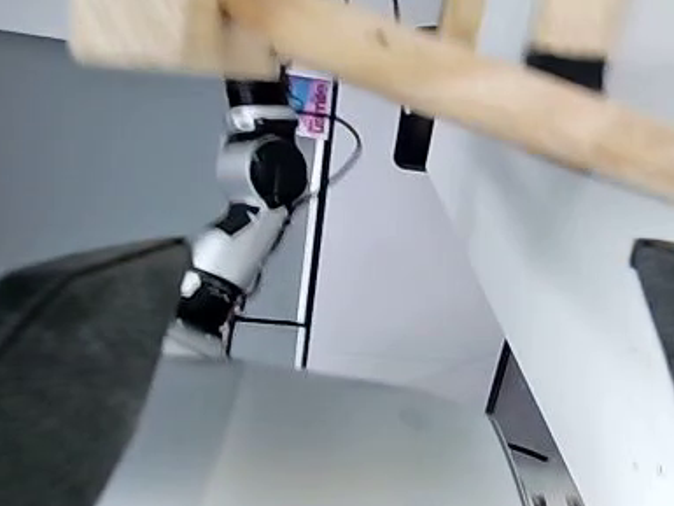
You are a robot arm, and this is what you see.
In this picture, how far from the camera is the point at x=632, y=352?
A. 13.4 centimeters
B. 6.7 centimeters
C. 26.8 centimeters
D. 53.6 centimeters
C. 26.8 centimeters
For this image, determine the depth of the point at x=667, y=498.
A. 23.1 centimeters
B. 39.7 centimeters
A. 23.1 centimeters
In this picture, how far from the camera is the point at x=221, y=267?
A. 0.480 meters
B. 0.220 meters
A. 0.480 meters
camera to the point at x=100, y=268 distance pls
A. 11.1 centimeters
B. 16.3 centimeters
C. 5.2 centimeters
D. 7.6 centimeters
D. 7.6 centimeters
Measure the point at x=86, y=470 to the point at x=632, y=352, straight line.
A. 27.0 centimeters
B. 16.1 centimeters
A. 27.0 centimeters
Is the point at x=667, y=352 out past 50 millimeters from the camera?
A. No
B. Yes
B. Yes
